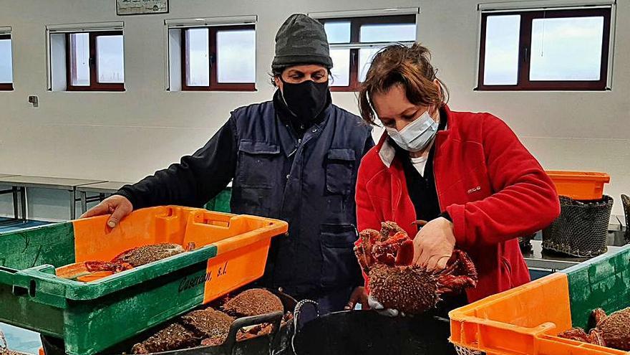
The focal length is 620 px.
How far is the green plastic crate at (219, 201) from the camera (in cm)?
395.1
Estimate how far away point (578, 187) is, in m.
3.645
